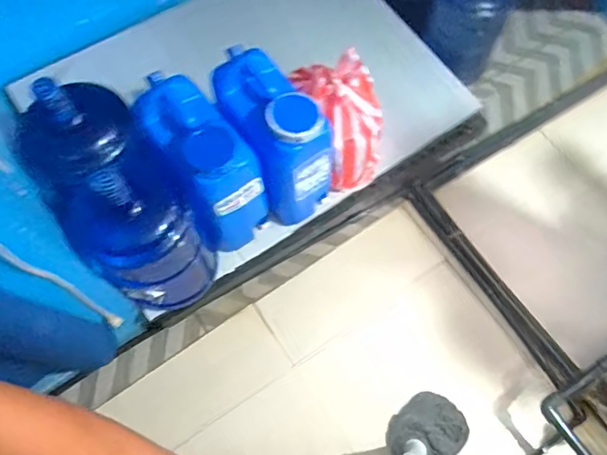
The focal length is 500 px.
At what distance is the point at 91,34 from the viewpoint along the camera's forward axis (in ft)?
5.861

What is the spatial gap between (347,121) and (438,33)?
651 millimetres

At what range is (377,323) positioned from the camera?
5.246 ft

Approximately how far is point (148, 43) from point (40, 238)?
111.4 cm

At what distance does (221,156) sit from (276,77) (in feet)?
0.939

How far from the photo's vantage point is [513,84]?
6.216ft

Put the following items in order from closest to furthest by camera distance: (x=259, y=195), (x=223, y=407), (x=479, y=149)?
1. (x=259, y=195)
2. (x=223, y=407)
3. (x=479, y=149)

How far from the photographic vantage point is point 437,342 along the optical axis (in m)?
1.588

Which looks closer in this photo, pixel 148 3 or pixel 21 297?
pixel 21 297

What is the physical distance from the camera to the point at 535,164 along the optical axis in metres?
1.817

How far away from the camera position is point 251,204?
1313 millimetres

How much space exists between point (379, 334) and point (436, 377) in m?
0.231

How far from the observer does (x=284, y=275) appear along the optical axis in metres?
1.657

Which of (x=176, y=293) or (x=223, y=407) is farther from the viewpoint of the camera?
(x=223, y=407)

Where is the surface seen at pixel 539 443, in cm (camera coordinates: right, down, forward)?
(72.1, 66.0, 143.4)

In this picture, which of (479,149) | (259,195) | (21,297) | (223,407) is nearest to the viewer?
(21,297)

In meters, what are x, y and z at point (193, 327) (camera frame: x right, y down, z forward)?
(-0.338, 0.312, 1.562)

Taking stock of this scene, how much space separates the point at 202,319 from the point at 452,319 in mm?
810

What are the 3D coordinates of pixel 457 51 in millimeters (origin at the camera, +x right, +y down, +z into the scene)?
(541, -610, 1752)

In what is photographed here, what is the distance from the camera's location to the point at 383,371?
1.553 m

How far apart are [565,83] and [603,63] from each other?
142 mm

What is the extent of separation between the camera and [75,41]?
1768 mm

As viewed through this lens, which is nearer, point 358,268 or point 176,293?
point 176,293
